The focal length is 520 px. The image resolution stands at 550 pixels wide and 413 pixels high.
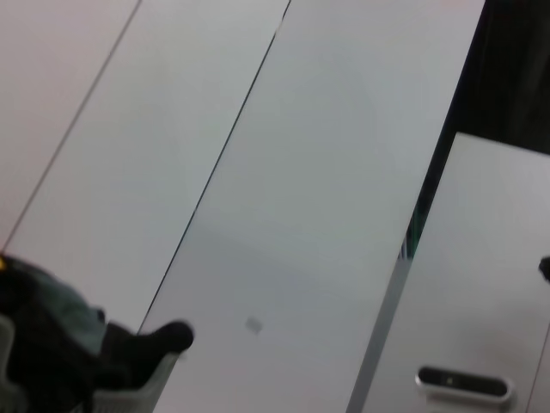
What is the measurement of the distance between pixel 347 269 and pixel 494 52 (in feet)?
11.144

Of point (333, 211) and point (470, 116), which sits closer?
point (333, 211)

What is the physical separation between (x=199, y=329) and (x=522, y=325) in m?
0.902

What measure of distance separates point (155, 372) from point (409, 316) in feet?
3.577

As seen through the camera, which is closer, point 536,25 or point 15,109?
point 15,109

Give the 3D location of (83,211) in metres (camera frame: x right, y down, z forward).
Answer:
(-0.264, 0.003, 0.750)

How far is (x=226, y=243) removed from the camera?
100.4 cm

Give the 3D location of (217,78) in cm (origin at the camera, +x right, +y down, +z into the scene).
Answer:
(-9.5, -24.1, 97.2)

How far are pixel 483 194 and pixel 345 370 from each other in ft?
2.740

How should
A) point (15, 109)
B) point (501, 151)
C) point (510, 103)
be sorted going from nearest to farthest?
point (15, 109), point (501, 151), point (510, 103)

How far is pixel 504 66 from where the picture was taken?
384.2 centimetres

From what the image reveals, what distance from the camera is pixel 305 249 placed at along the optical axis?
985 mm

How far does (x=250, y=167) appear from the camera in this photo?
1047 mm

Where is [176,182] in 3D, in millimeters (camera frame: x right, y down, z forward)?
(-167, -47, 943)

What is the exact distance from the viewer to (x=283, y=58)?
3.664ft

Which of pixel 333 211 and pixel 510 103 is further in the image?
pixel 510 103

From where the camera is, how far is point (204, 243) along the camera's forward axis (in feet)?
3.304

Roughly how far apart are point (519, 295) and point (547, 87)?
3.035 meters

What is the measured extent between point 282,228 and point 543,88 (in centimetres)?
361.3

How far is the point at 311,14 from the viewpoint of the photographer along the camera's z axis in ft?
3.761

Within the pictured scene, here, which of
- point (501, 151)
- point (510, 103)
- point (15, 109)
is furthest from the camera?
point (510, 103)

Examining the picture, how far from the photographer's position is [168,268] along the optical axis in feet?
3.263

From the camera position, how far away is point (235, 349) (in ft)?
3.106
